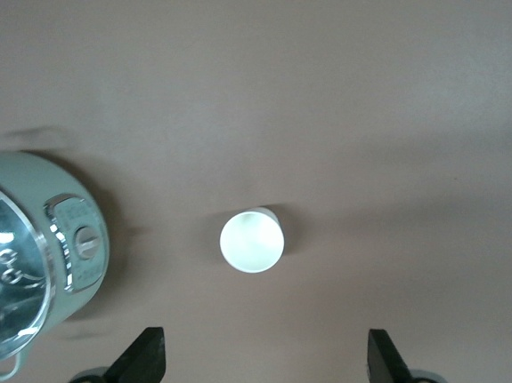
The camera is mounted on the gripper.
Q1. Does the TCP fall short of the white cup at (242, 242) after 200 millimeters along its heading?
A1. yep

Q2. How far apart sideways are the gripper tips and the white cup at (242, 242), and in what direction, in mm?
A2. left by 47 millimeters

